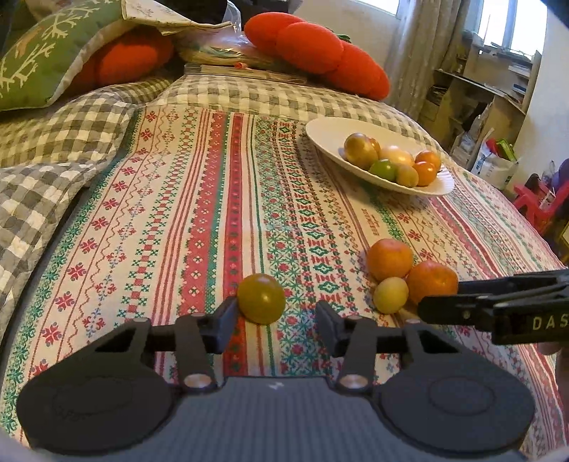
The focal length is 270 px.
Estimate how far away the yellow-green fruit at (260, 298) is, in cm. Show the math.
Real span ≈ 3.0 cm
Endpoints: (256, 273), (266, 325)
Span in pixels = √((266 - 256)² + (325 - 273)²) = 53 px
Distance from the camera = focal length × real span / span in pixels = 270 × 3.0 / 53 = 15.3 cm
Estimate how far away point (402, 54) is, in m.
1.478
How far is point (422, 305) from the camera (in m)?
0.143
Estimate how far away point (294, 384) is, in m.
0.059
